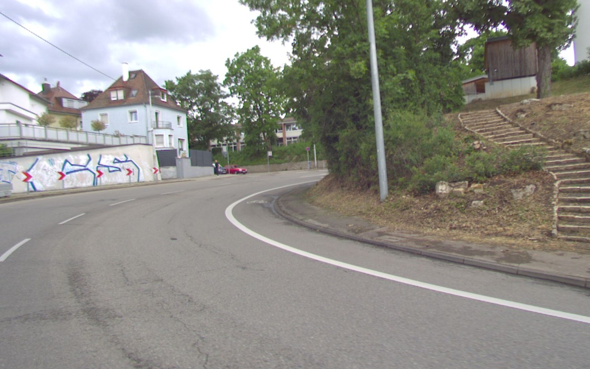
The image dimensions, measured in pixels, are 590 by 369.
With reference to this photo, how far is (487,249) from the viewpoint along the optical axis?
8.29 metres

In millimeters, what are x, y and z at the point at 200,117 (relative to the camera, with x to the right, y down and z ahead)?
(-16149, -11285, 74060)

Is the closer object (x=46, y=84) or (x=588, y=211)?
(x=588, y=211)

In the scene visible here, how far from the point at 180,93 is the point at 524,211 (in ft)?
228

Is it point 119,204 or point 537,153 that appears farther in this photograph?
point 119,204

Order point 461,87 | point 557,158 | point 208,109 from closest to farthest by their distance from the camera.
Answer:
point 557,158 → point 461,87 → point 208,109

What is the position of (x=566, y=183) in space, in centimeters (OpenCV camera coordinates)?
(688, -3, 1011)

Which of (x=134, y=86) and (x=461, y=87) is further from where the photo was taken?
(x=134, y=86)

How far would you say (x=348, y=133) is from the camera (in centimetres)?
1910

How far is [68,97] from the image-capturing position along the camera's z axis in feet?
201

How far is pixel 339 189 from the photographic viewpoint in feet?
59.3

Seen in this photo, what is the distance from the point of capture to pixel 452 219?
1031cm

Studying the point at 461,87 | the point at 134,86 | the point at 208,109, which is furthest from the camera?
the point at 208,109

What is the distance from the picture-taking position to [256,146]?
220 ft

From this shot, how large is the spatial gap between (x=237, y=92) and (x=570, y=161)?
57377 millimetres

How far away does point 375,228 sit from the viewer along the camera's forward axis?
11.6m

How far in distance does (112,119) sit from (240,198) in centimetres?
3267

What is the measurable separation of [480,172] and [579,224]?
2.94m

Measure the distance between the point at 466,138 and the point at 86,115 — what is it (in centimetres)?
4840

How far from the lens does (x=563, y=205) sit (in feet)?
30.6

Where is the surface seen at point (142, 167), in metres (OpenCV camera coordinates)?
(-14.08, -1.51, 40.30)

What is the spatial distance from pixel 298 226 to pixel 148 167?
31277 mm

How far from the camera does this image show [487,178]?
36.8 feet
